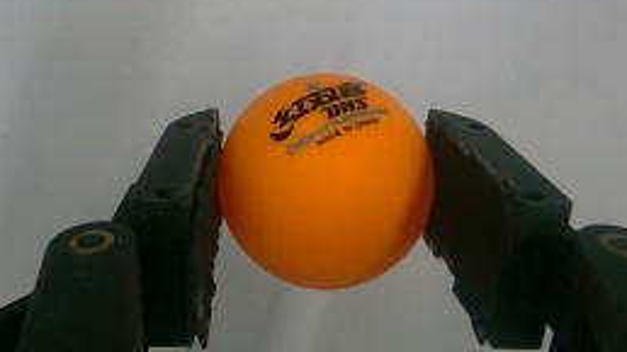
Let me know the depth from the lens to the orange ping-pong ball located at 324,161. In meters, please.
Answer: 0.076 meters
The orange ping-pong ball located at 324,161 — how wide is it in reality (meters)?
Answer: 0.034 meters
